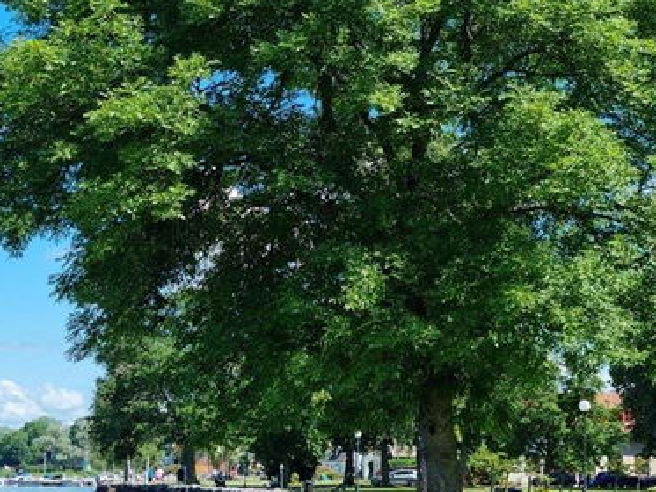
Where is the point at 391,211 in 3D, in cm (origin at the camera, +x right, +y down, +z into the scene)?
(102, -55, 1879)

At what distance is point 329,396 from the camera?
19.9m

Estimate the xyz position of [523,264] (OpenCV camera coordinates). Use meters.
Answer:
(2.85, 0.27, 17.06)

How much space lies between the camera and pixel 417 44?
20455 mm

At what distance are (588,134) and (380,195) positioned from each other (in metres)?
3.55

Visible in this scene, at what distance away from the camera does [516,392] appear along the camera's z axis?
20697mm

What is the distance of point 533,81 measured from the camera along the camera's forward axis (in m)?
20.1

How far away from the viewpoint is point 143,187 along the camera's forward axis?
1782cm

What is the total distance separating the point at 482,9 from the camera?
743 inches

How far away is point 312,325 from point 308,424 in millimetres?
2044

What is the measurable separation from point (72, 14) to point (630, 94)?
9467mm

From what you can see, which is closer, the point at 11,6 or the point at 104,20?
the point at 104,20

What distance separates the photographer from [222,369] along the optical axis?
20623 millimetres

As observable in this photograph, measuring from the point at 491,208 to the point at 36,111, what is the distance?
7.50 meters

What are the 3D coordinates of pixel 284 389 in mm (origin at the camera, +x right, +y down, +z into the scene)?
(-684, 2232, 18346)

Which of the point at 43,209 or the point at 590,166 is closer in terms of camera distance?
the point at 590,166

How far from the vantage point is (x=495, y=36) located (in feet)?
64.3

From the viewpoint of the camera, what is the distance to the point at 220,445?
23.5 m

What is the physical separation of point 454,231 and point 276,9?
183 inches

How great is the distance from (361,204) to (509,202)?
2.47 metres

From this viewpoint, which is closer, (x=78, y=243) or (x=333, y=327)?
(x=333, y=327)
